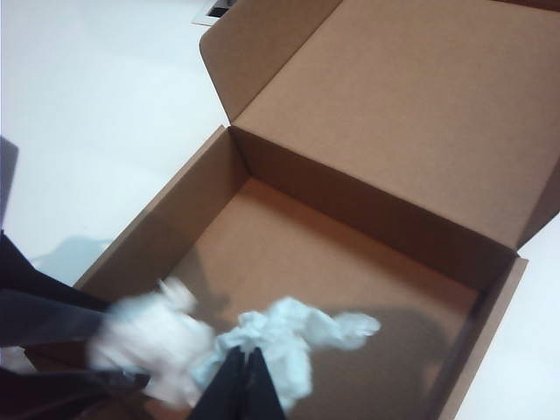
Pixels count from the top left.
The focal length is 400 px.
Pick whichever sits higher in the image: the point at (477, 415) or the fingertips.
the fingertips
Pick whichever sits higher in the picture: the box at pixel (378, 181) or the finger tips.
the box at pixel (378, 181)
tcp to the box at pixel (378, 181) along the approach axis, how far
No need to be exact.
roughly 14 centimeters
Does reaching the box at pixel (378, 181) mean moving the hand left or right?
right
